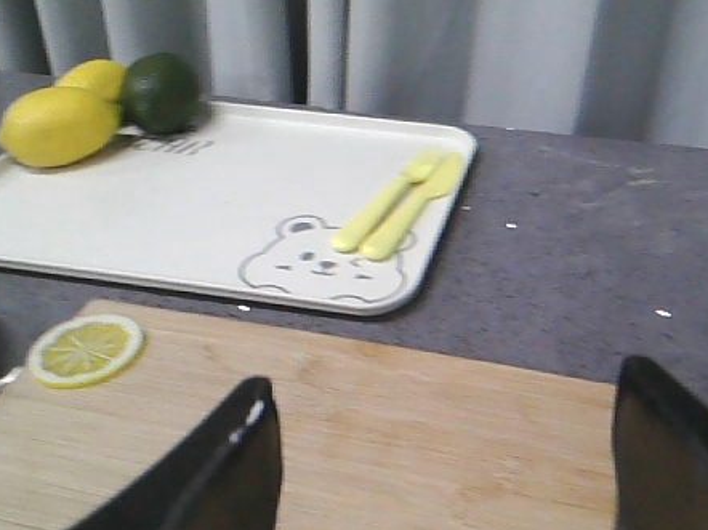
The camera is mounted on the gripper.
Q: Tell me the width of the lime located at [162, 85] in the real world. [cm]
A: approximately 6.4 centimeters
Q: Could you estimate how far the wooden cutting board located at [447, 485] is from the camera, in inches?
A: approximately 14.7 inches
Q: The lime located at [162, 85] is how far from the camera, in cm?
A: approximately 66.8 centimeters
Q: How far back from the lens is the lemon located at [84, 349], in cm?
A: approximately 44.1 centimeters
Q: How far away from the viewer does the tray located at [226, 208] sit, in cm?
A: approximately 59.8 centimeters
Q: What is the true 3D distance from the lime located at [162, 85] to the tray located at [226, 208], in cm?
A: approximately 14.5 centimeters
